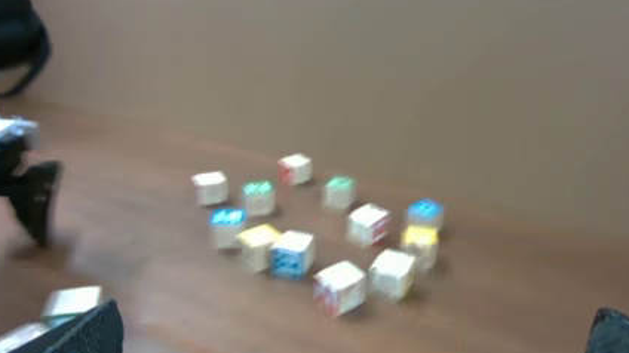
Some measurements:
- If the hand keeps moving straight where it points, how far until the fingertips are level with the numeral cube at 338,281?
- about 253 millimeters
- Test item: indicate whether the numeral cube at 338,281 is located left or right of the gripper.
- left
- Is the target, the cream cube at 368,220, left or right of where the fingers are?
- right
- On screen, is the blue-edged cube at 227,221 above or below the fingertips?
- above
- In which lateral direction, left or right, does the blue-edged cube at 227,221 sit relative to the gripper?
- left
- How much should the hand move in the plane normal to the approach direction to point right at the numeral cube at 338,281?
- left by 16 millimeters, then down by 194 millimeters
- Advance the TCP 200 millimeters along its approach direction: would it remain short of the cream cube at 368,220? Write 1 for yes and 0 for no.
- 1
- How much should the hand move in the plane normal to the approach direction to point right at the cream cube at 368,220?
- right by 11 millimeters, then down by 206 millimeters
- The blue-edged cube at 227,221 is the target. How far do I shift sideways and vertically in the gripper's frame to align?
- left by 132 millimeters, then down by 192 millimeters
